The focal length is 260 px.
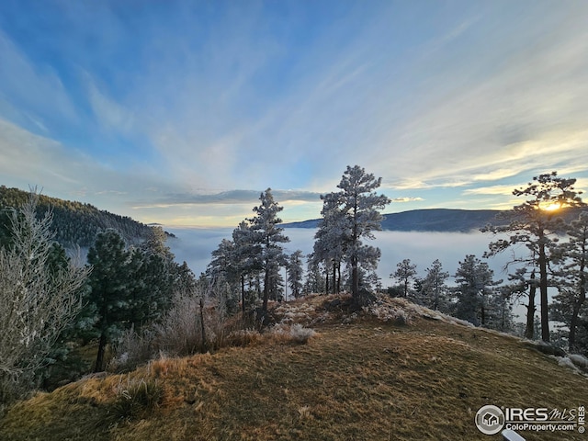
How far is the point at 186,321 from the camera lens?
10.3m

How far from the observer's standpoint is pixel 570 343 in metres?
18.5

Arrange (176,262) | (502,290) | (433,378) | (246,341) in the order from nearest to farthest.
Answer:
(433,378) < (246,341) < (502,290) < (176,262)

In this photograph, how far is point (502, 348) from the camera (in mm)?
11656

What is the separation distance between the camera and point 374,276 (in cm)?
3978

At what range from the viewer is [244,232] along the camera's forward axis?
2219 centimetres

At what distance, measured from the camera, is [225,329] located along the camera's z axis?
1125 cm

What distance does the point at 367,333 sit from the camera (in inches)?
519

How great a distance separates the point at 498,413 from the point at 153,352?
10766mm

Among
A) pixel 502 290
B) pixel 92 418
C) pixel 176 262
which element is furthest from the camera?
pixel 176 262

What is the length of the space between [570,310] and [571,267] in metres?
5.14

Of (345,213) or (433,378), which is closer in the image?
(433,378)

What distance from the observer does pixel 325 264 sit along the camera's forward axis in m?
25.3

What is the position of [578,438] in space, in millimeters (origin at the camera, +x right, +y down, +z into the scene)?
(5580, 4282, 5145)

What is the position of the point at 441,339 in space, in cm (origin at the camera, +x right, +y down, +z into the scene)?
(617, 497, 1096)

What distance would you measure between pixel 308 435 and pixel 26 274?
21.8 feet

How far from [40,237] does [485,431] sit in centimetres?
1066

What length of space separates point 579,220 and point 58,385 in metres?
29.9

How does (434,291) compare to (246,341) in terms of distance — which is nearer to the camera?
(246,341)

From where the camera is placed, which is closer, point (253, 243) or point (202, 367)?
point (202, 367)

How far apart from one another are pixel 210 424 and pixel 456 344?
9.26 meters

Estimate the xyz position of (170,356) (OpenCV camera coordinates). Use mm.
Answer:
(-4261, 4672, 9039)

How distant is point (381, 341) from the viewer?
10625 millimetres
